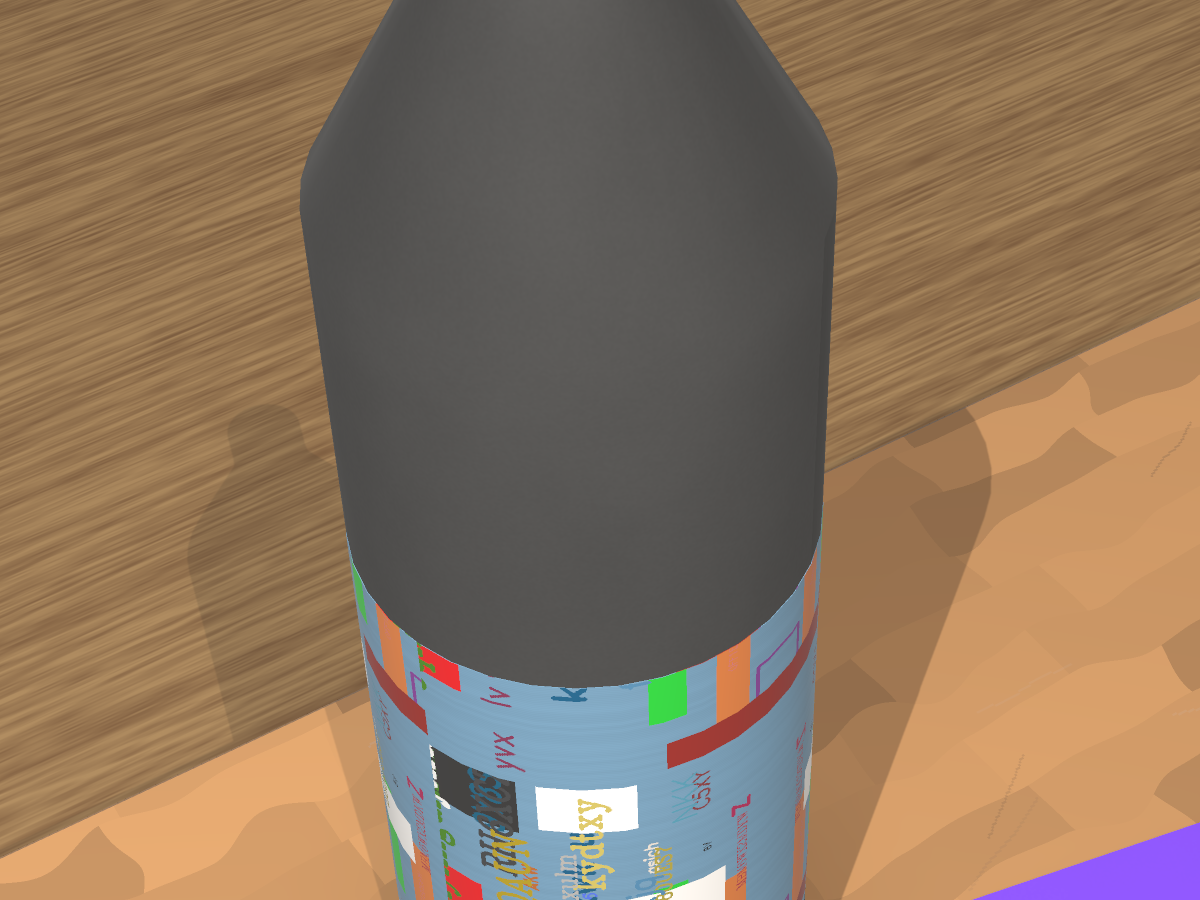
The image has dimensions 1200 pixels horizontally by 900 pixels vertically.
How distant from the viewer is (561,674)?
454 mm

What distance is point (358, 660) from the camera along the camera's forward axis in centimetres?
160.4

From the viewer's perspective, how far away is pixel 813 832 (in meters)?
0.624

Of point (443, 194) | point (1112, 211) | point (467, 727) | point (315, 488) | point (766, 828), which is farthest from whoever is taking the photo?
point (1112, 211)

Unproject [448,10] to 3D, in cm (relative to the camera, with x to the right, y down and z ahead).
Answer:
(-2.2, -6.5, 39.1)

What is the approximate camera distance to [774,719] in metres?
0.489

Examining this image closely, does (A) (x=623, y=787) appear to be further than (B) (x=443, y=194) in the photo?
Yes

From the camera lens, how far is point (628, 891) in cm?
50.0

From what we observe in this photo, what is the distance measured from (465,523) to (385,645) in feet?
0.177

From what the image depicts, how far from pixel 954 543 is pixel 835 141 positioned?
50.31 inches

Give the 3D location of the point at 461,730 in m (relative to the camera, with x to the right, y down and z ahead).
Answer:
(-0.025, 0.050, 0.474)

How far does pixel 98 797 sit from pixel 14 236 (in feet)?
1.694

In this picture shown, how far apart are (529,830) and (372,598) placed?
54mm

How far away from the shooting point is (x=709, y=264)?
0.402 metres

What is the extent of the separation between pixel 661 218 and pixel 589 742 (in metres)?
0.112

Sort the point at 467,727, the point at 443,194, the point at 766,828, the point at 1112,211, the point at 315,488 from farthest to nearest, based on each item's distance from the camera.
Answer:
the point at 1112,211 → the point at 315,488 → the point at 766,828 → the point at 467,727 → the point at 443,194

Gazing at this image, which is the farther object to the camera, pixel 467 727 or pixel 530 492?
pixel 467 727

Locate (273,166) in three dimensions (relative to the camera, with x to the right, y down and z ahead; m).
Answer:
(-0.240, -0.208, 1.936)

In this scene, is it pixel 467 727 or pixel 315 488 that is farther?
pixel 315 488

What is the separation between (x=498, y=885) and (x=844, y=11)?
161.3cm

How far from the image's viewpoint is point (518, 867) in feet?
1.634

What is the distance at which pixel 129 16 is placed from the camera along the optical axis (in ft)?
6.791

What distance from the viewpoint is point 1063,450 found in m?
0.709
